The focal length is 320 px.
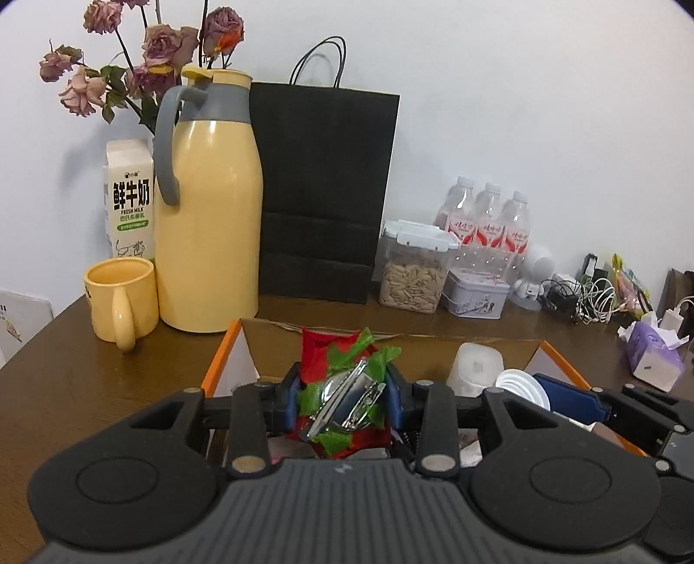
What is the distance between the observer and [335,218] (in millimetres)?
464

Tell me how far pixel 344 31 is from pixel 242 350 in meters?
0.542

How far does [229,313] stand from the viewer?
37.4cm

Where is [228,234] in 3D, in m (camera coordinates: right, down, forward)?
(-0.128, -0.061, 0.340)

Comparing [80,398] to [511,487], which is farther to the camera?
[80,398]

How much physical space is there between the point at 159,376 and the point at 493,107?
678mm

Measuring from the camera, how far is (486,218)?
22.04 inches

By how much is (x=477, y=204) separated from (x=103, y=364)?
63.7cm

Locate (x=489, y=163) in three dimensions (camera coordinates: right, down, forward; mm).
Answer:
(277, -243, 545)

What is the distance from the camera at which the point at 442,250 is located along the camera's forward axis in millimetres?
453

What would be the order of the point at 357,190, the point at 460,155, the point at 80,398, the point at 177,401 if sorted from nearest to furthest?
the point at 177,401 < the point at 80,398 < the point at 357,190 < the point at 460,155

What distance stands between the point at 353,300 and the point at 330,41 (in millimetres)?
456

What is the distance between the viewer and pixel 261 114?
41.1 centimetres

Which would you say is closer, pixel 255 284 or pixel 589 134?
pixel 255 284

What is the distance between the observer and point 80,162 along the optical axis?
1.569 feet

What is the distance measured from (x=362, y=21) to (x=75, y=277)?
82.3 cm

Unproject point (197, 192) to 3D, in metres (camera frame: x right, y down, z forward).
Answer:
(-0.152, -0.101, 0.300)

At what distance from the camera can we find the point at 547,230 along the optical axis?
1.976 feet

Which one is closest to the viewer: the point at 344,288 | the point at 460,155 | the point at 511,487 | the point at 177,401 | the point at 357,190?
the point at 511,487

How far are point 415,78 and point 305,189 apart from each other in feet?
0.975

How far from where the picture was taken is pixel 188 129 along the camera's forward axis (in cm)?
28.6

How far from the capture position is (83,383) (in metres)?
0.236
